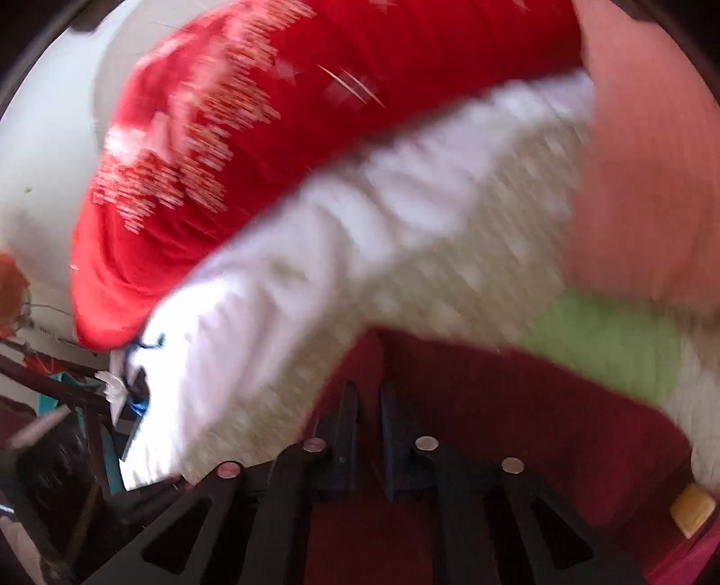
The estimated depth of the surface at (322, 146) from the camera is 7.2in.
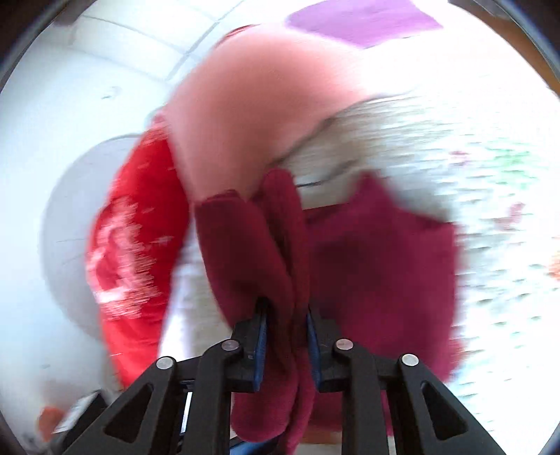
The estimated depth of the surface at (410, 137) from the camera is 7.7in.
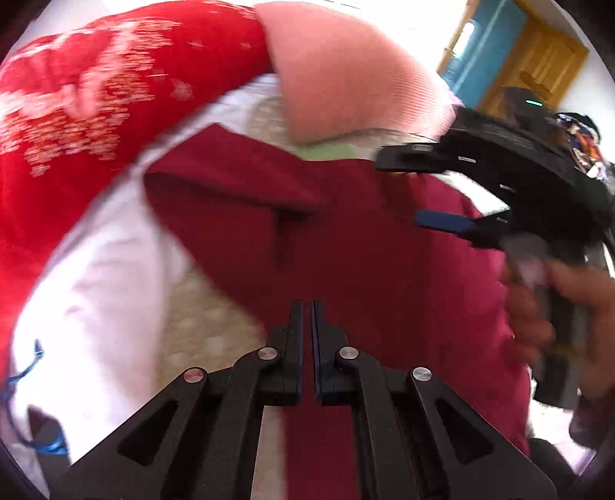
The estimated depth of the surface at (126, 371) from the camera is 5.6in.
